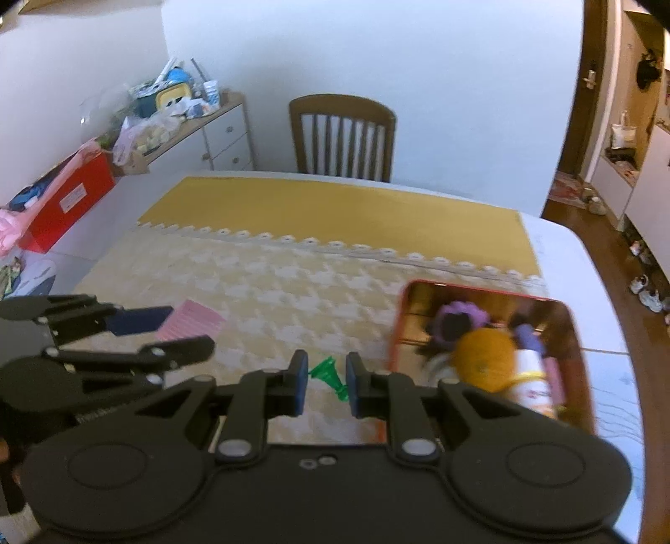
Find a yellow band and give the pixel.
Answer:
(534, 376)

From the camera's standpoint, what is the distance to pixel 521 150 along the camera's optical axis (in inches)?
37.14

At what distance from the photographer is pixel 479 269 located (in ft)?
1.221

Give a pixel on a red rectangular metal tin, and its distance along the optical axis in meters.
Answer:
[398,332], 0.245 meters

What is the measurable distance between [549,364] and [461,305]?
0.391 feet

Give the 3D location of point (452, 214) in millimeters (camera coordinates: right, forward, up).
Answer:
(197, 456, 113)

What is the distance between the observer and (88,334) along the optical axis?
15.8 cm

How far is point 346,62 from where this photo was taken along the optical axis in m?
0.894

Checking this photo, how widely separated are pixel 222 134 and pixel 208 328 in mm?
1019

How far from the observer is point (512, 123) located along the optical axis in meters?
0.882

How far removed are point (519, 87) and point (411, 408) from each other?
1206 mm

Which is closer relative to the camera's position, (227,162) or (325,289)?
(325,289)

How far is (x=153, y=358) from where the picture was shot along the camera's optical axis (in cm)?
14.2

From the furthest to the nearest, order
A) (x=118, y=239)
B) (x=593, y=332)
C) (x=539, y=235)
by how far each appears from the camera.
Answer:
1. (x=118, y=239)
2. (x=539, y=235)
3. (x=593, y=332)

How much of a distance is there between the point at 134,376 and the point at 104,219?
59.5 centimetres

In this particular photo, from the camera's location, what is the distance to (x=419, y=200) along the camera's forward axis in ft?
1.590

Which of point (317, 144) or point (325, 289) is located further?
point (317, 144)

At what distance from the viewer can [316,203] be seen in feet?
1.602

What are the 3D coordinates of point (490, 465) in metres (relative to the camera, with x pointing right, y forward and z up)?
(0.031, 0.047, -0.035)
